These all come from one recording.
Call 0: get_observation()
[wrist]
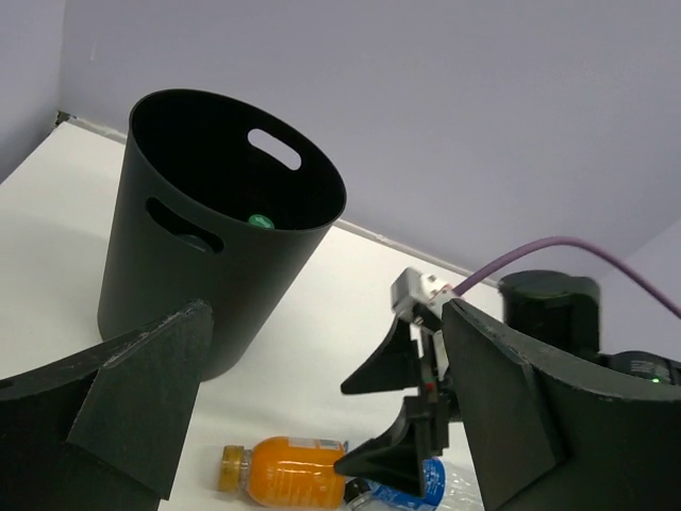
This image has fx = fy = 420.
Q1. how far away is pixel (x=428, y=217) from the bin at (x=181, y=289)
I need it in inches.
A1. Best guess: 24.5 inches.

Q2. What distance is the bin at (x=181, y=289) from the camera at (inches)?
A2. Roughly 13.4 inches.

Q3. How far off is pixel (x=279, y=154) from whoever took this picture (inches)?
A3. The depth is 29.6 inches.

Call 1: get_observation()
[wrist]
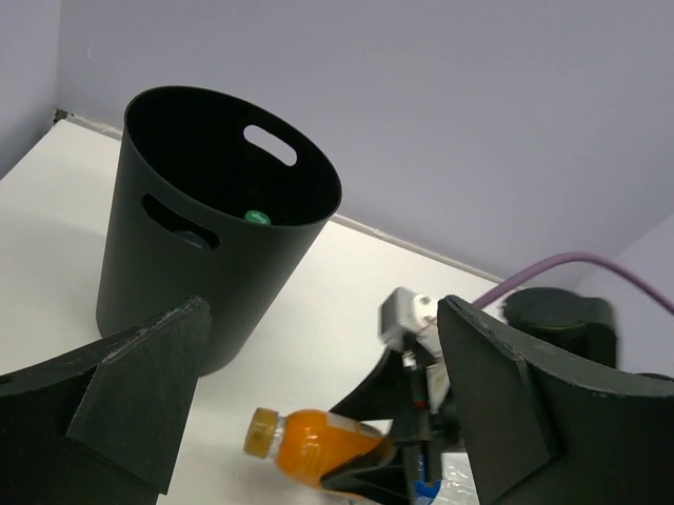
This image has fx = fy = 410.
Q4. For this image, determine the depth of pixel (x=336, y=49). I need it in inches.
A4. It's roughly 25.2 inches from the lens.

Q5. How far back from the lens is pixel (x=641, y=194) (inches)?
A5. 33.7 inches or so.

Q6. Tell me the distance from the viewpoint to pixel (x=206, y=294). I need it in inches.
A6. 13.8 inches.

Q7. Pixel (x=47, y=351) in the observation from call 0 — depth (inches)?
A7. Close to 16.0 inches.

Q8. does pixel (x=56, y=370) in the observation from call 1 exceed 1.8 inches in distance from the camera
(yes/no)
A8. yes

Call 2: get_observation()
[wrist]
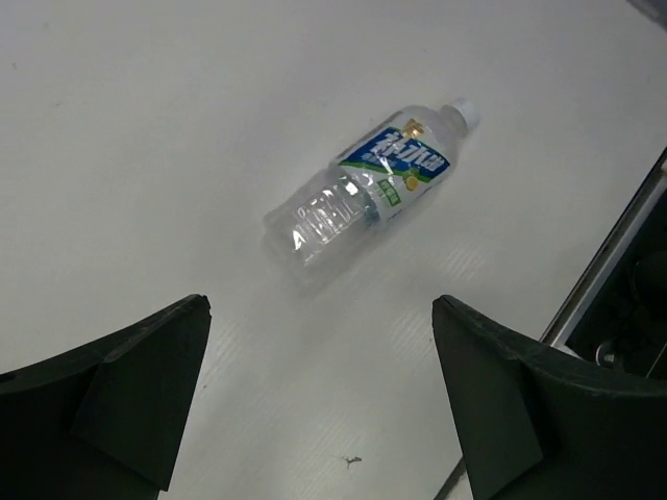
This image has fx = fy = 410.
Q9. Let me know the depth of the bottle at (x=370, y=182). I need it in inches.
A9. Close to 11.5 inches.

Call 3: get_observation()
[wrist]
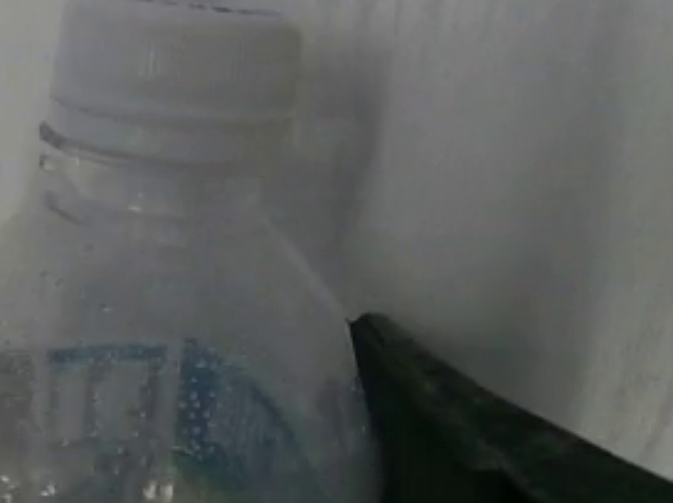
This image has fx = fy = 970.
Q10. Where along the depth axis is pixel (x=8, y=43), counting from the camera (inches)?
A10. 6.1 inches.

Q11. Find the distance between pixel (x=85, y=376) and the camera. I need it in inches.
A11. Depth: 4.0 inches.

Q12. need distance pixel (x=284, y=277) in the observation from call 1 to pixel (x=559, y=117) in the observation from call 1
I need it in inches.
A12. Roughly 24.4 inches in a straight line.

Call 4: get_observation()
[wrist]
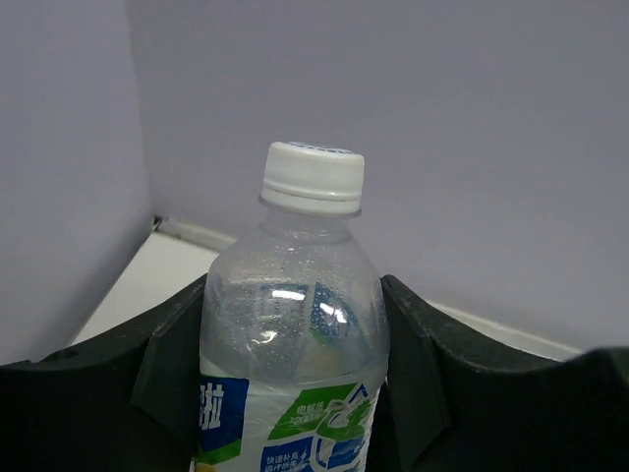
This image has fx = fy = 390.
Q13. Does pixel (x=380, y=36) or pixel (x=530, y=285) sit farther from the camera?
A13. That's pixel (x=530, y=285).

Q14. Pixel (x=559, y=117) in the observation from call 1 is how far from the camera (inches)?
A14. About 28.9 inches from the camera.

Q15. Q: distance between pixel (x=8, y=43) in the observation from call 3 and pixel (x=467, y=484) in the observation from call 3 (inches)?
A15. Just about 4.3 inches.

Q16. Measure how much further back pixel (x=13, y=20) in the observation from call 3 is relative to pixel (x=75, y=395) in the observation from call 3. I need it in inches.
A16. Pixel (x=13, y=20) in the observation from call 3 sits 2.1 inches further back.

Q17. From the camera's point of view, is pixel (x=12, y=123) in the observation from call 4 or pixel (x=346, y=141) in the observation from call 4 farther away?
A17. That would be pixel (x=346, y=141) in the observation from call 4.

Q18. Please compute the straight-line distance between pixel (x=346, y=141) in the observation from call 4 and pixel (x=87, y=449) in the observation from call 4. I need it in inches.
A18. About 17.9 inches apart.

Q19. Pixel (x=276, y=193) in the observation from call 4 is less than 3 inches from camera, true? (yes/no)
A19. no

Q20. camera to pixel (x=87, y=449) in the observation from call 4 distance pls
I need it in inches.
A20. Maybe 2.6 inches.

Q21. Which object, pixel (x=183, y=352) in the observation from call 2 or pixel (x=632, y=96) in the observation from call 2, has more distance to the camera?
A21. pixel (x=632, y=96) in the observation from call 2

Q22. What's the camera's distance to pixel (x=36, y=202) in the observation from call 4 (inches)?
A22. I'd estimate 15.2 inches.

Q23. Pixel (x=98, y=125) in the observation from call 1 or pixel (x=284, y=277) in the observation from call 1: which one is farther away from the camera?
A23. Pixel (x=98, y=125) in the observation from call 1 is more distant.

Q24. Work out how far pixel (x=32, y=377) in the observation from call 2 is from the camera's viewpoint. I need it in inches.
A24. I'd say 2.9 inches.

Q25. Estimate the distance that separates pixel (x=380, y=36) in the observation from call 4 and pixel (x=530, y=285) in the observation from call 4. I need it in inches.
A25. Somewhere around 16.8 inches.

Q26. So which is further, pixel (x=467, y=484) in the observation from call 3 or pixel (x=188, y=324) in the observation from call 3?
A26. My answer is pixel (x=188, y=324) in the observation from call 3.

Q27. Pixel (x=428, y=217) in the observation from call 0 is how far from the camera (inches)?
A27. 34.2 inches.

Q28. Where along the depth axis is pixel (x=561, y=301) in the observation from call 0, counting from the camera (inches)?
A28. Around 11.7 inches.

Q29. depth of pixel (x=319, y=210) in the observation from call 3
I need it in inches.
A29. It's about 6.0 inches away.

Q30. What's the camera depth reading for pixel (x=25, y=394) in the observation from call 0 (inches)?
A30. It's about 2.7 inches away.

